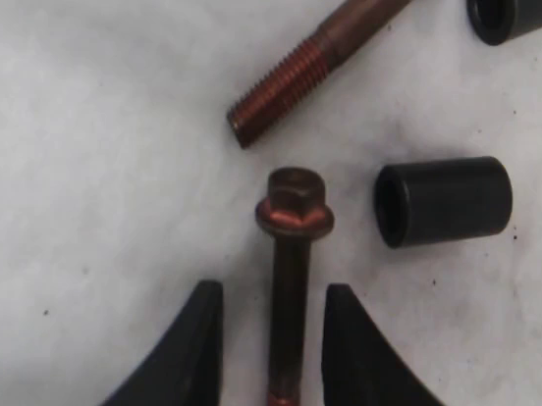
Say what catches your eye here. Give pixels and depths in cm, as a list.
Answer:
- black sleeve (444, 201): 11.0 cm
- copper bolt (289, 285): 11.0 cm

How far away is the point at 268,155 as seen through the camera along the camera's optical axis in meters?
0.11

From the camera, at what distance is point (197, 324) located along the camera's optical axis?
9.7 cm

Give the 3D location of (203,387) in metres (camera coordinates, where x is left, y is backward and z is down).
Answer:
(0.013, -0.093, 0.034)

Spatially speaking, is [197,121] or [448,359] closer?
[197,121]

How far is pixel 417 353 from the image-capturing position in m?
0.14

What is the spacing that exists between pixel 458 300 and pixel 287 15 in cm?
9.1

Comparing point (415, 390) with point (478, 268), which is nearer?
point (415, 390)

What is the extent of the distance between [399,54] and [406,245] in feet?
0.15

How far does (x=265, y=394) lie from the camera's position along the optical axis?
129 mm

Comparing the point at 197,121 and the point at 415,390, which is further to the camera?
the point at 197,121

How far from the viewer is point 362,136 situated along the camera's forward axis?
0.12 meters

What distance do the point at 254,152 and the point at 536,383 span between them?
0.12 meters

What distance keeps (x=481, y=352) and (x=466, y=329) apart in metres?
0.01

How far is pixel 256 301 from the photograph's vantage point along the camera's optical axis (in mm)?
123

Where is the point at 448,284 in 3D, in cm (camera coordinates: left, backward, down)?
(-4.9, -13.7, 2.3)

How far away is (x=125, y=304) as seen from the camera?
0.12 metres

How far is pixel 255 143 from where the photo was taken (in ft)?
0.37
